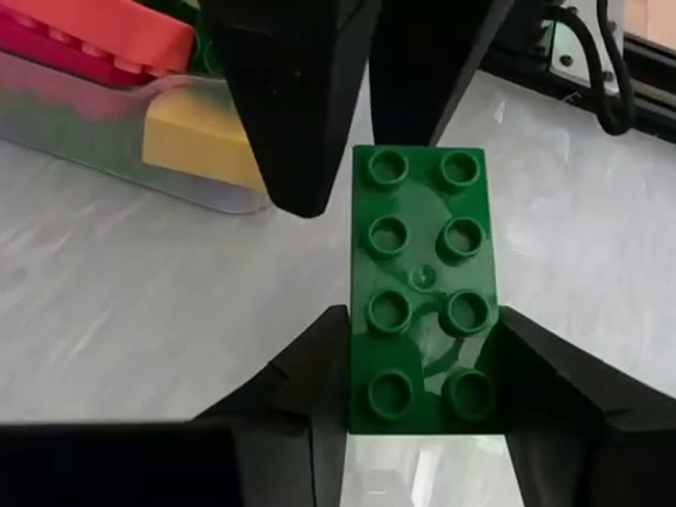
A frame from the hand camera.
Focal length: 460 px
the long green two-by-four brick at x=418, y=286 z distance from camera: 9.4 centimetres
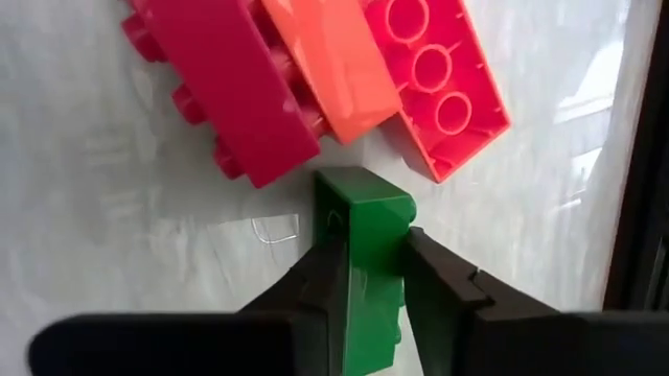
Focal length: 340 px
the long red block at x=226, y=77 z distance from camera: 7.4 centimetres
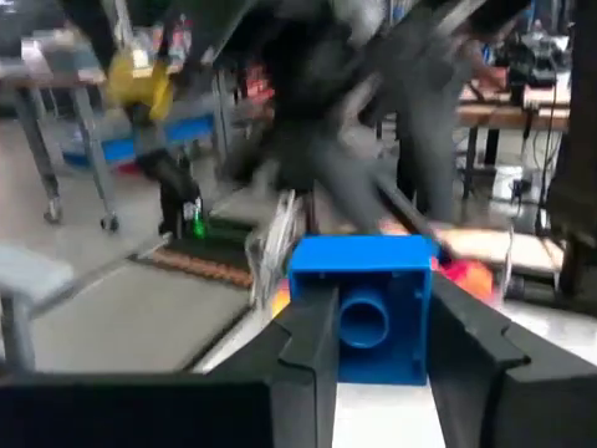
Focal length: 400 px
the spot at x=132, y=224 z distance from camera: 262.0 centimetres
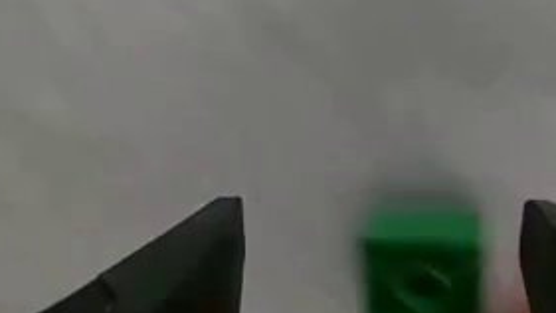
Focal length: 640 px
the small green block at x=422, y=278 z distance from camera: 16.6 centimetres
